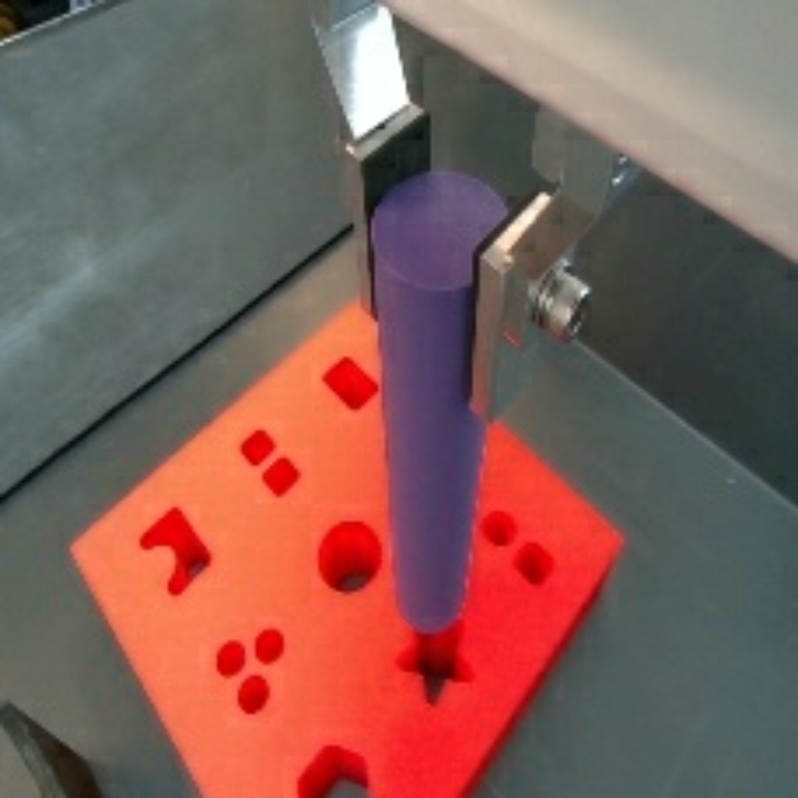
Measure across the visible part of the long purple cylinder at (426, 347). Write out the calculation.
Real span ≈ 14.0 cm
Opposite edges: (401, 612), (443, 173)
Span in the image = √((443 − 401)² + (612 − 173)²) = 441 px
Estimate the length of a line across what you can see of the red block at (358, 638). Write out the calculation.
Real span ≈ 22.6 cm
Opposite edges: (169, 463), (487, 758)
Span in the image = √((487 − 169)² + (758 − 463)²) = 434 px
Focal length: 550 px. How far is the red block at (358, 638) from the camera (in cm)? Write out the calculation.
Depth = focal length × real span ÷ span in the image = 550 × 22.6 ÷ 434 = 28.6 cm
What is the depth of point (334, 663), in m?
0.277
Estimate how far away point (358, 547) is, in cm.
32.7
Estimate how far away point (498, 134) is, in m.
0.440
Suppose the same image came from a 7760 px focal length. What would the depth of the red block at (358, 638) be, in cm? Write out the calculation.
Depth = focal length × real span ÷ span in the image = 7760 × 22.6 ÷ 434 = 404.1 cm
